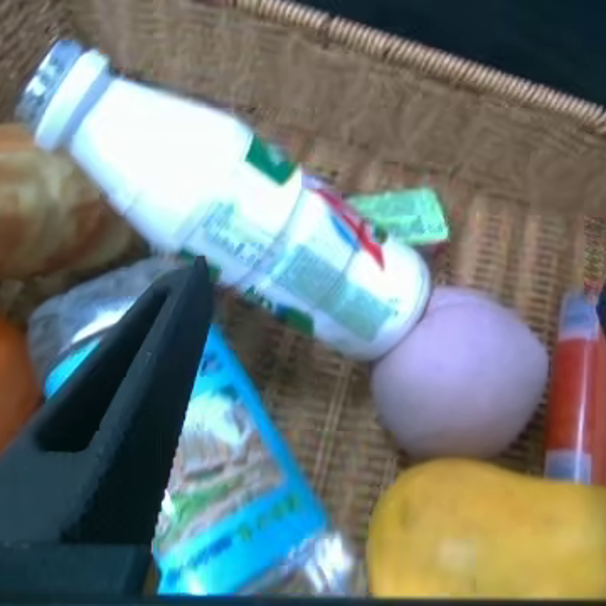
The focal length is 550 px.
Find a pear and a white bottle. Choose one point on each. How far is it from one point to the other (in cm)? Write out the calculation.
Pear: pixel (505, 531), depth ≈ 15.7 cm
White bottle: pixel (234, 212), depth ≈ 15.5 cm
Offset across the image ≈ 12.0 cm
Depth offset = 15.7 − 15.5 = 0.2 cm
Straight-line distance = √(offset across the image² + depth offset²) = √(12.0² + 0.2²) = 12.0 cm
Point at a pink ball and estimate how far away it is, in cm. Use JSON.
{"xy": [462, 371], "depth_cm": 18.9}
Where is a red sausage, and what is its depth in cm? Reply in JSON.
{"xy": [581, 396], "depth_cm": 22.6}
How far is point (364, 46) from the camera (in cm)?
24.0
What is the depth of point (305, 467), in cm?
21.8
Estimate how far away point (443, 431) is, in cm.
19.3
